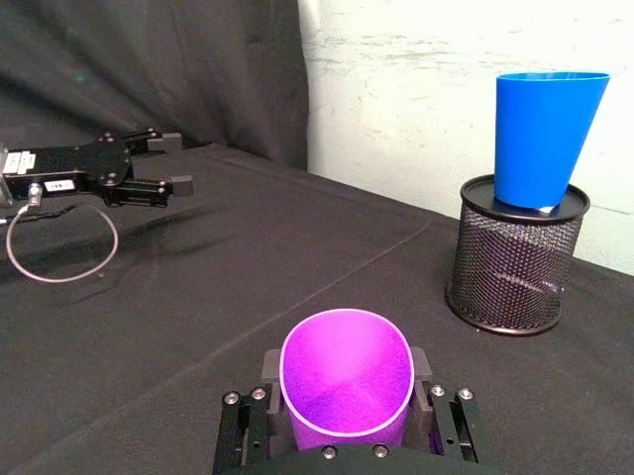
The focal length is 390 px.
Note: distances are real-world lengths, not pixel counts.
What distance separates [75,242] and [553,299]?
0.498m

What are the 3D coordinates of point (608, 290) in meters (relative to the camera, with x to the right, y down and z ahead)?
(0.246, 0.044, 0.325)

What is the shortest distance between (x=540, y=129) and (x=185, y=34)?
68.2 cm

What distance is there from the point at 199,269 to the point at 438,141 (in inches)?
22.14

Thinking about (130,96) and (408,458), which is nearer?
(408,458)

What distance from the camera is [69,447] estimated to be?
0.225 metres

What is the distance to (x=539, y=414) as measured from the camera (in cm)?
22.8

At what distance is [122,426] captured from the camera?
236 mm

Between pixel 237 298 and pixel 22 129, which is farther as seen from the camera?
pixel 22 129

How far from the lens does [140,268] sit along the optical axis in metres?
0.406

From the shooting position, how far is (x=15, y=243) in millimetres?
473

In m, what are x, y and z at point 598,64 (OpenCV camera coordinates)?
(0.385, -0.236, 0.526)

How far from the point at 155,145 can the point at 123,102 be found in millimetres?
396

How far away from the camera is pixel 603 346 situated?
271 millimetres

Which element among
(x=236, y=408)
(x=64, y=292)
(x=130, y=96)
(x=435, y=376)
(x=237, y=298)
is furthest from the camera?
(x=130, y=96)

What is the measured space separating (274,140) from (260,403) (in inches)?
30.57

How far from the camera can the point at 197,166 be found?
0.725m

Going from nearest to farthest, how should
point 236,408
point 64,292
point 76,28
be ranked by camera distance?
point 236,408 < point 64,292 < point 76,28

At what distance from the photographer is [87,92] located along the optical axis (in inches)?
26.74

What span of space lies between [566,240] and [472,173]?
0.514 metres

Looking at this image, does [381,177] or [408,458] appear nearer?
[408,458]

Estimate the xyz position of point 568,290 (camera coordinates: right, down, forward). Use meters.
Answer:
(0.214, 0.045, 0.329)

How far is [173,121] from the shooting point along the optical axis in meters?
0.784
